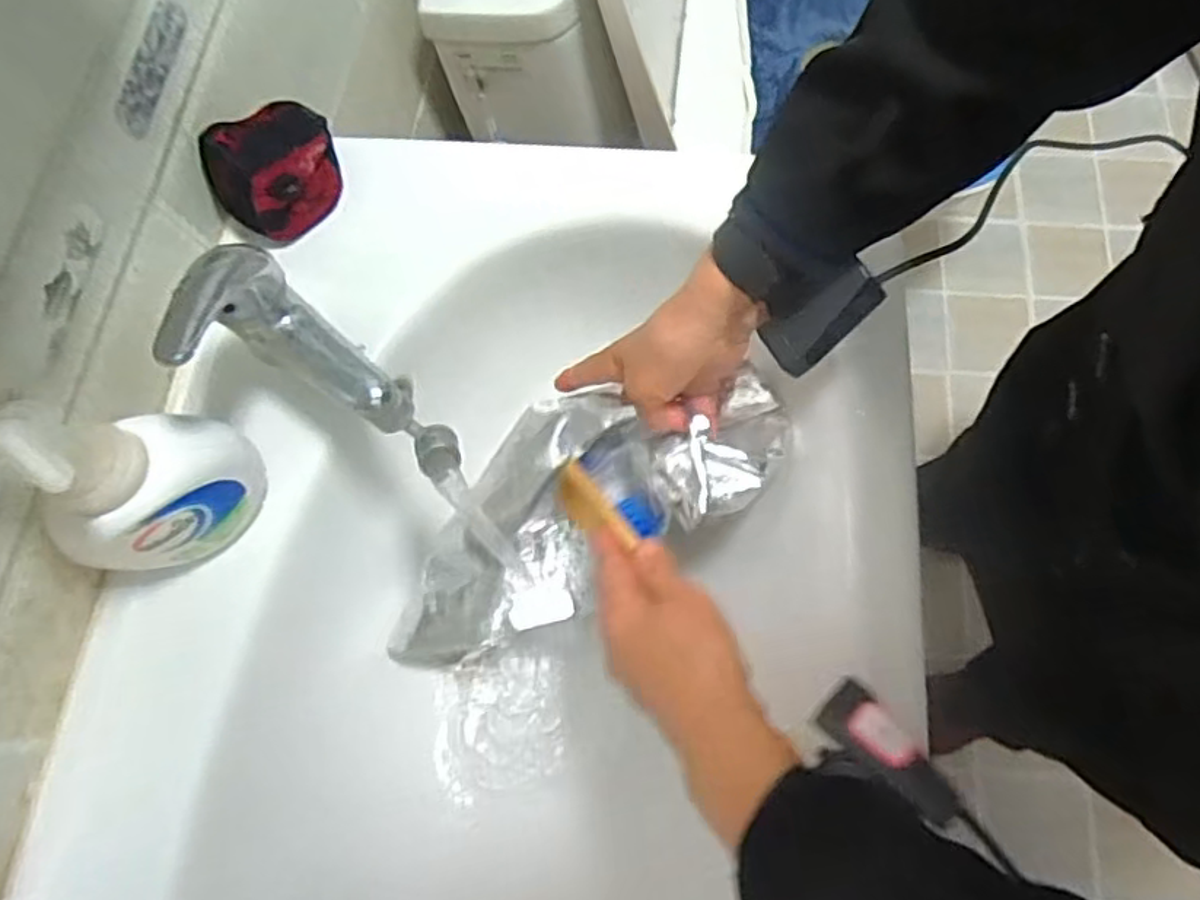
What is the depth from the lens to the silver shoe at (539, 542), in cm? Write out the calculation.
Opposite edges: (389, 646), (780, 403)
Actual span across the view ~ 31.9 cm
Span in the image = sqrt((780 - 389)**2 + (646 - 403)**2) = 460 px
Focal length ~ 820 px
Distance = focal length * actual span / span in the image = 820 * 31.9 / 460 = 56.9 cm
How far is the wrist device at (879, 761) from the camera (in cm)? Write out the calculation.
Opposite edges: (830, 693), (947, 828)
Actual span across the view ~ 8.0 cm
Span in the image = sqrt((947 - 830)**2 + (828 - 693)**2) = 179 px
Distance = focal length * actual span / span in the image = 820 * 8.0 / 179 = 36.6 cm
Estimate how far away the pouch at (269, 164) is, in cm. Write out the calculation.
Opposite edges: (250, 113), (297, 242)
Actual span across the view ~ 9.3 cm
Span in the image = sqrt((297 - 250)**2 + (242 - 113)**2) = 137 px
Distance = focal length * actual span / span in the image = 820 * 9.3 / 137 = 55.7 cm
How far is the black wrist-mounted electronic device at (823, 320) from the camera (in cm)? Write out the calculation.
Opposite edges: (772, 360), (873, 275)
Actual span across the view ~ 7.3 cm
Span in the image = sqrt((873 - 772)**2 + (360 - 275)**2) = 132 px
Distance = focal length * actual span / span in the image = 820 * 7.3 / 132 = 45.3 cm
